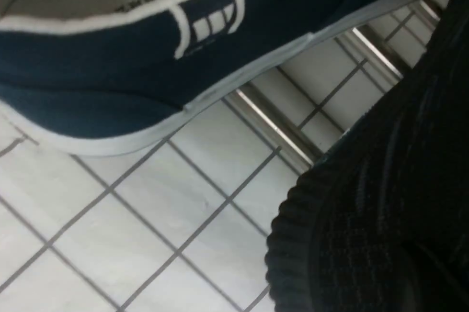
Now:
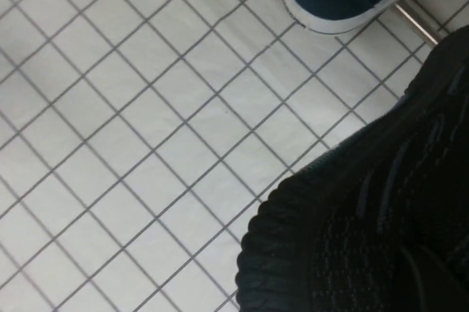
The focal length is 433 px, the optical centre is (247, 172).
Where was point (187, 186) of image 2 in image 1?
out of view
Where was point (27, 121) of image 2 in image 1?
out of view
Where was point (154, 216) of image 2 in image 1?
out of view
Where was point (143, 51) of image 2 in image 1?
out of view
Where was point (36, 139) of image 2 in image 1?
out of view
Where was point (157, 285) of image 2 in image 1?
out of view
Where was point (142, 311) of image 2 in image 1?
out of view
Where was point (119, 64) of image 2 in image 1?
out of view
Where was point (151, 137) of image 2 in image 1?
out of view
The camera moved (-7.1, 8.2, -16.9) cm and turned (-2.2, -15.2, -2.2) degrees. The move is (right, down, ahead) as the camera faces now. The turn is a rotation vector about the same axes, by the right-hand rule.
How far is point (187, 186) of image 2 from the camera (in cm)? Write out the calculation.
Same point in image 1: out of view, so can't triangulate
Depth ≈ 39.5 cm
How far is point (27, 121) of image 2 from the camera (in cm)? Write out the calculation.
Same point in image 1: out of view, so can't triangulate
Depth ≈ 40.7 cm
